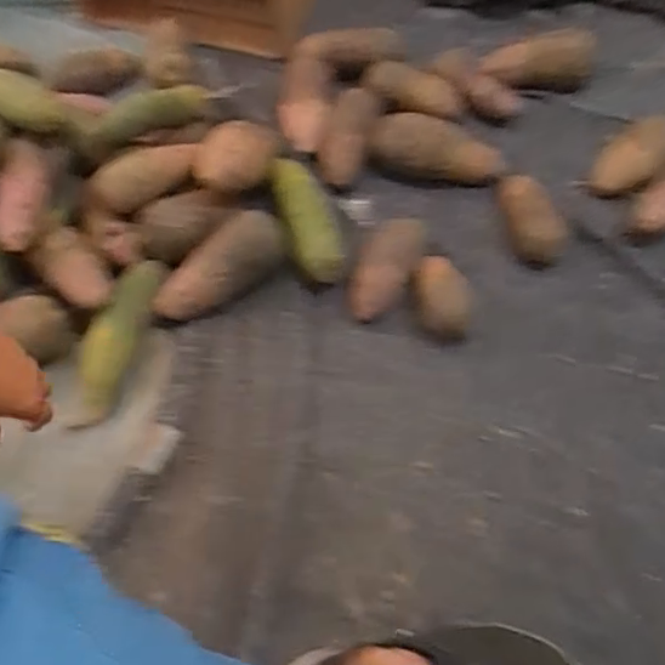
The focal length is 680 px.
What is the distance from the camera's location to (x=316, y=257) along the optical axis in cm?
78.7

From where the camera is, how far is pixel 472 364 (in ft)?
2.48

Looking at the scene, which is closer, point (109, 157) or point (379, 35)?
point (109, 157)

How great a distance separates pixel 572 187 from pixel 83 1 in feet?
2.89

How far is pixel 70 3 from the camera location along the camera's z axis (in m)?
1.18

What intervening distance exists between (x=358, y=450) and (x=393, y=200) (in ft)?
1.12

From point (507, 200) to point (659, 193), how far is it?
7.46 inches

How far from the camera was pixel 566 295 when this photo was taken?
0.81 meters

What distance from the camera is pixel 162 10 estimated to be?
3.665ft

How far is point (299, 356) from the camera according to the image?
759mm

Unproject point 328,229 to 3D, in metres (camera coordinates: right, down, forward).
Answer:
(-0.005, -0.122, 0.800)

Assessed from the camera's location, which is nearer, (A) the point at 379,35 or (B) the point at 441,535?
(B) the point at 441,535

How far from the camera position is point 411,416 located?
2.355 ft

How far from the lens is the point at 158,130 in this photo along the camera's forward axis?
0.85 m

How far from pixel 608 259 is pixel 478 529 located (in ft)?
1.26

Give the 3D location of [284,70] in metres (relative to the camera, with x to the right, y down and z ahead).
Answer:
(-0.072, -0.394, 1.018)

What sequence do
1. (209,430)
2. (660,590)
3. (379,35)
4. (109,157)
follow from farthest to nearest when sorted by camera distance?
(379,35) > (109,157) > (209,430) > (660,590)

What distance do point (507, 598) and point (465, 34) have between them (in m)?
0.83

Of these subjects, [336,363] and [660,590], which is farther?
[336,363]

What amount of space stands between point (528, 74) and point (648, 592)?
72.8 centimetres

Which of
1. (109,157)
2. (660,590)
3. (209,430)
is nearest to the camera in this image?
(660,590)

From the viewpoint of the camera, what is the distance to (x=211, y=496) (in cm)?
66.2

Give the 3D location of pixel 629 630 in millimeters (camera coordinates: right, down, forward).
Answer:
(262, 264, 597)
